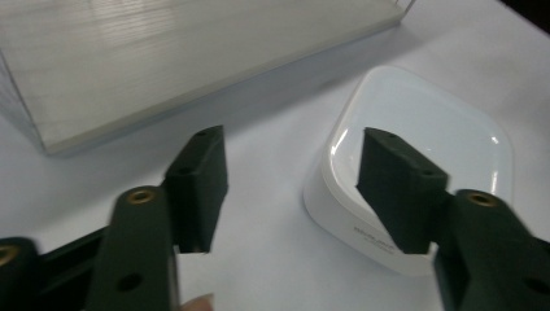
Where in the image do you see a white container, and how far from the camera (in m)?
(428, 130), 0.183 m

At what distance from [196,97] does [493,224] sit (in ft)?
0.682

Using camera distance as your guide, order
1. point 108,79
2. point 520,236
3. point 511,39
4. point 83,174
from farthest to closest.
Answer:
1. point 511,39
2. point 108,79
3. point 83,174
4. point 520,236

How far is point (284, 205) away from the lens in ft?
0.672

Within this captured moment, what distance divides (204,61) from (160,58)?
0.035m

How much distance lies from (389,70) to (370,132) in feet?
0.395

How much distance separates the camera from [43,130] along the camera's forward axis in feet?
0.595

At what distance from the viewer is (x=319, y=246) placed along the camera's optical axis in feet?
0.641

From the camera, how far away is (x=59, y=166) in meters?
0.184

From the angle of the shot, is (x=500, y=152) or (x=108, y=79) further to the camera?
(x=108, y=79)

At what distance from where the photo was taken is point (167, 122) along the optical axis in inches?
8.57

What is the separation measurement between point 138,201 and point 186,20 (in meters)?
0.234

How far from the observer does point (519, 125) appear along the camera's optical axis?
1.014 ft

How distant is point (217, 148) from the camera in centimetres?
9.6

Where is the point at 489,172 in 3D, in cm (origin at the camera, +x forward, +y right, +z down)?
(17.6, 13.5, 1.1)

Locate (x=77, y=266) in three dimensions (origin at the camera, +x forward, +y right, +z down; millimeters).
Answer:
(66, -47, 26)

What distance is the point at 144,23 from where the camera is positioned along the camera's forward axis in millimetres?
244

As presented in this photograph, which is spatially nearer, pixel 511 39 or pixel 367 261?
pixel 367 261
